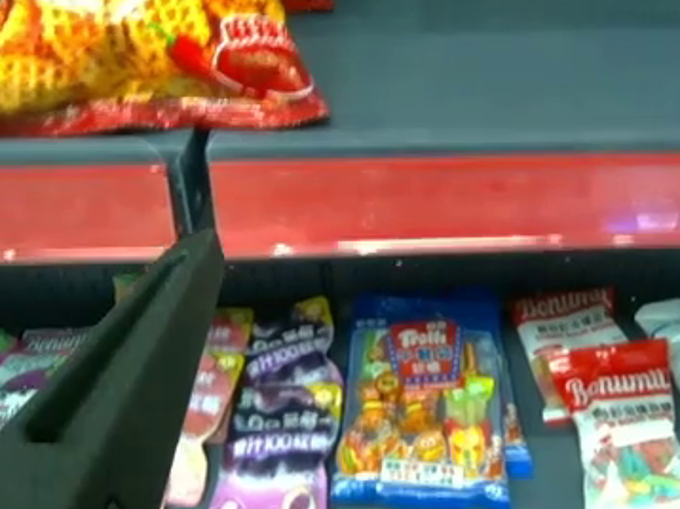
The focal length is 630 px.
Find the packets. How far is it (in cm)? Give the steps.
Location: (422, 403)
Edge pixels: (347, 396), (506, 406)
Apparent size = √((506 - 347)² + (406 - 396)²) = 159 px
Physical size ≈ 13.4 cm
Distance = focal length · physical size / apparent size = 630 · 13.4 / 159 = 53.1 cm
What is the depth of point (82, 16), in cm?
21.4
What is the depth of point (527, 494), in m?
0.506
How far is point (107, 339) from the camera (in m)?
0.094
